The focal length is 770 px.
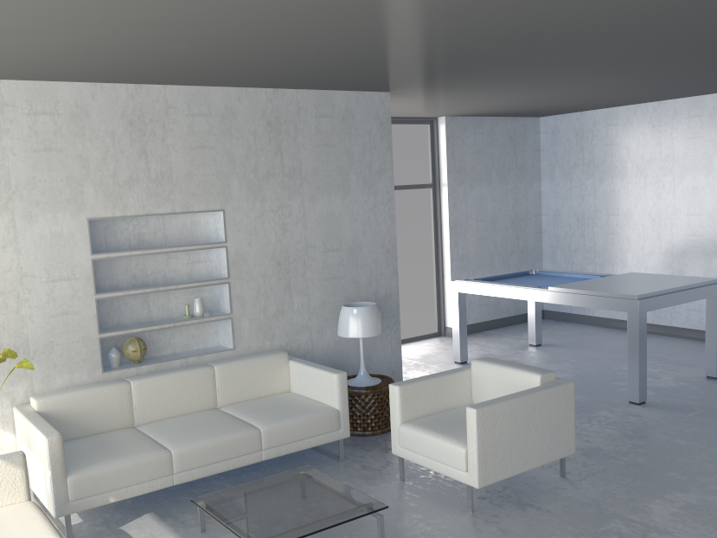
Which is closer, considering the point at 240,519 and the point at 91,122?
the point at 240,519

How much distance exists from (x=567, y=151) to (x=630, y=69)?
369 cm

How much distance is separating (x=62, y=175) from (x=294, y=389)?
208 cm

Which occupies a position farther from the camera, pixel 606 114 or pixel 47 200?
pixel 606 114

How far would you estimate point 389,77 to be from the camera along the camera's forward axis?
5.23 metres

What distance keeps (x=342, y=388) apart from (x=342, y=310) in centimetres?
76

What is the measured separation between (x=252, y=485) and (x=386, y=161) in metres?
2.91

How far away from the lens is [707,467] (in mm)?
4589

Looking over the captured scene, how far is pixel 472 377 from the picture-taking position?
485cm

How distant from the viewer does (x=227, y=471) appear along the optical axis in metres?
4.91

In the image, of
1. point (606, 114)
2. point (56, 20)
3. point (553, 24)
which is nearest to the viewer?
point (56, 20)

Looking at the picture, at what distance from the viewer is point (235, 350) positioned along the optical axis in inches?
213

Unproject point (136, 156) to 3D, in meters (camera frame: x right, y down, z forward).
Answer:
(-1.42, -0.72, 4.92)

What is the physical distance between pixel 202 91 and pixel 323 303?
5.79ft

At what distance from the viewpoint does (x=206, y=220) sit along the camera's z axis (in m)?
5.46

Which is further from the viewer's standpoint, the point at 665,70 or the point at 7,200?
the point at 665,70

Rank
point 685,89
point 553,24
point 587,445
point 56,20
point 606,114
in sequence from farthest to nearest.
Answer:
point 606,114 → point 685,89 → point 587,445 → point 553,24 → point 56,20

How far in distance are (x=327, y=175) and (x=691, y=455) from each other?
3.14m

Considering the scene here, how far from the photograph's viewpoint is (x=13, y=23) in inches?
122

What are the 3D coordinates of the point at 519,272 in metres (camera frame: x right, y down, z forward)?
(1.65, 0.03, 7.88)

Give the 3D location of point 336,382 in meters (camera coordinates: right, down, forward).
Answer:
(-0.14, 0.73, 4.93)

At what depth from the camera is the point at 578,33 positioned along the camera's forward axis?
3.99m

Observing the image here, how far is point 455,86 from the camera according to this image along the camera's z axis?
19.5ft
